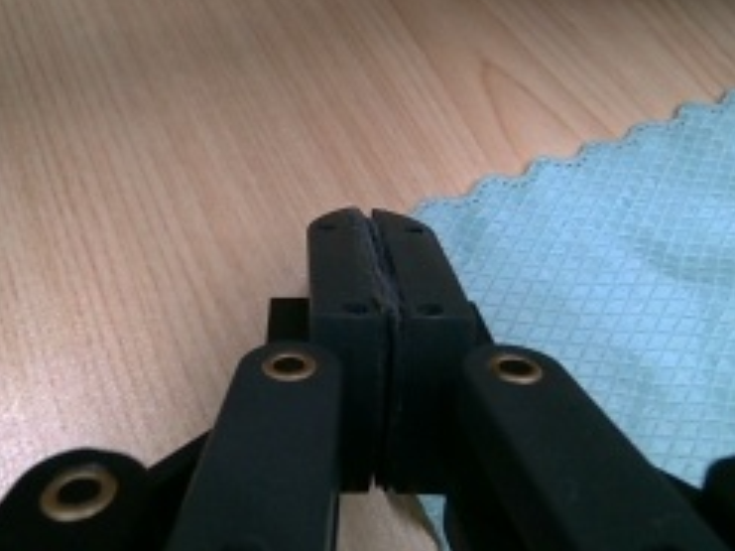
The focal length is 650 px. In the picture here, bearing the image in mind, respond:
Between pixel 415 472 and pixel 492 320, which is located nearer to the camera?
pixel 415 472

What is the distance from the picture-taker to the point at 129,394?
102 mm

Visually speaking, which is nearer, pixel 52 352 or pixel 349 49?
pixel 52 352

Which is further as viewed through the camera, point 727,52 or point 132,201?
point 727,52

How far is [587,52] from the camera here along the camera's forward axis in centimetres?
15.5

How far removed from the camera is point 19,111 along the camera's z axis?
0.403 ft

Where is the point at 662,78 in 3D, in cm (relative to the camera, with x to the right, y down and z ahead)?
(6.8, -4.6, 15.4)

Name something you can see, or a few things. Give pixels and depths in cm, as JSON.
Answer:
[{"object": "cloth", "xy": [694, 290], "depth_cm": 12.8}]

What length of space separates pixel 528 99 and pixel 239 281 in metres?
0.08

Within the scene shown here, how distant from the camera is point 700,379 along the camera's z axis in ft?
0.39

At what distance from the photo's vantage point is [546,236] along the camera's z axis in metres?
0.13

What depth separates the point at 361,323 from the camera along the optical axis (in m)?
0.07

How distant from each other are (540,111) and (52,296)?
106 millimetres

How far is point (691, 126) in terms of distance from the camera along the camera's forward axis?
0.15 meters

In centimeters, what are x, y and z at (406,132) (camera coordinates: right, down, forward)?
(0.8, -3.0, 13.5)

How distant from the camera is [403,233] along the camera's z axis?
3.69 inches

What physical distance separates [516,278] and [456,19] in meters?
0.07
